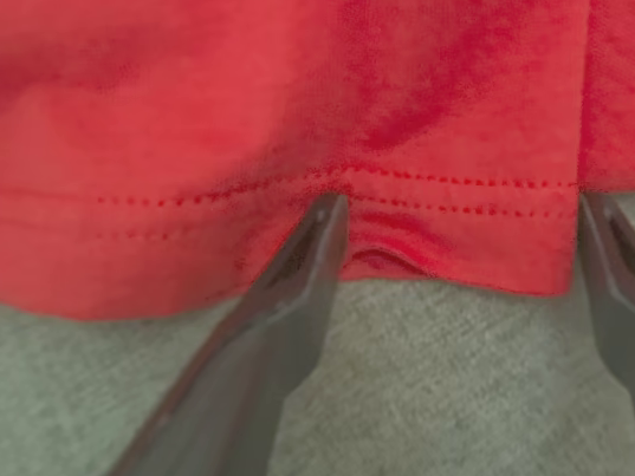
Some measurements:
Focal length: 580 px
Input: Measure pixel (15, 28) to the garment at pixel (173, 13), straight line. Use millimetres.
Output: 22 mm
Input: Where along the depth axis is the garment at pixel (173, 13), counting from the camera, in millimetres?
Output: 90 mm
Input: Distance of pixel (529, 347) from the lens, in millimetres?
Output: 92 mm
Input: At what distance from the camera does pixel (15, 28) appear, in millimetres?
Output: 91 mm
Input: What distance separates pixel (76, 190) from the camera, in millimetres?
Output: 96 mm
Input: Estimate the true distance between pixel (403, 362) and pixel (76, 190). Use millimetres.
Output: 56 mm
